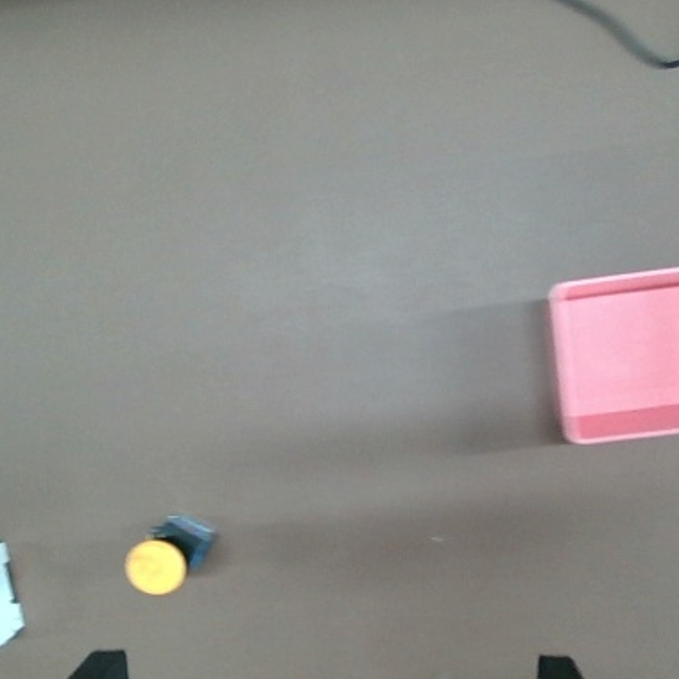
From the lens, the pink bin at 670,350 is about 523 millimetres away.
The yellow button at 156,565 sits 472 millimetres from the camera.
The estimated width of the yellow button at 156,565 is 41 millimetres.
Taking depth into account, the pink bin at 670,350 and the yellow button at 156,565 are 405 millimetres apart.
